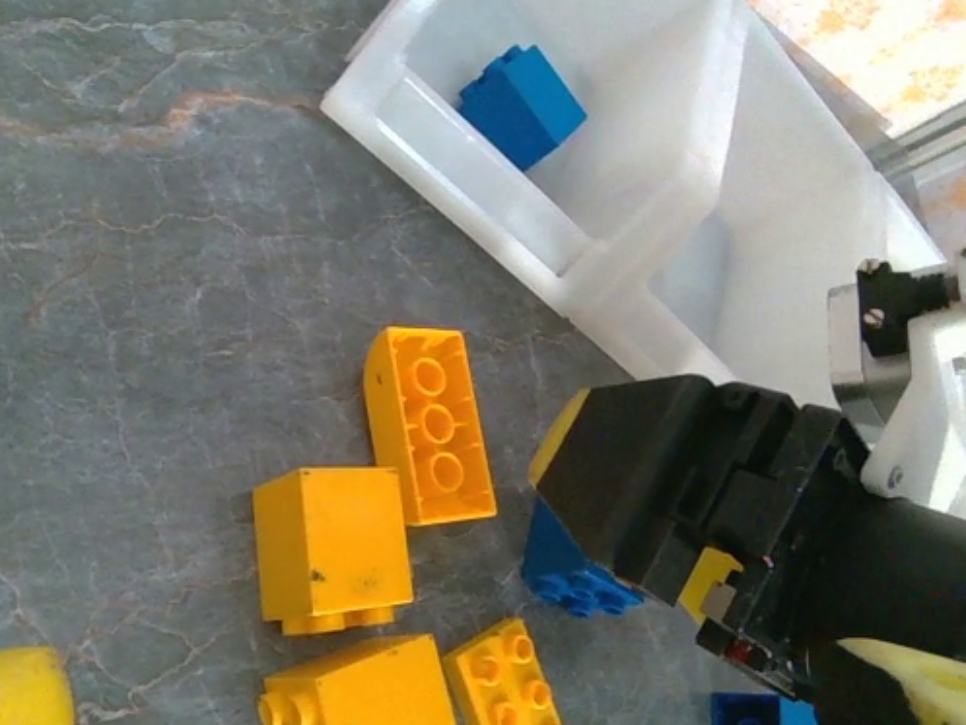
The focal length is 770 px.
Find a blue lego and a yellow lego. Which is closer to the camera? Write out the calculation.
Blue lego: pixel (521, 105), depth ≈ 30.8 cm
Yellow lego: pixel (418, 378), depth ≈ 25.8 cm
Depths: 25.8 < 30.8
Closer to the camera: yellow lego
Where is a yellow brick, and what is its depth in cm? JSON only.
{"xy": [362, 718], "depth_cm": 19.4}
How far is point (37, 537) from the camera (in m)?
0.190
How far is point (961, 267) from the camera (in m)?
0.213
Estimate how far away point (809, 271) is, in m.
0.376
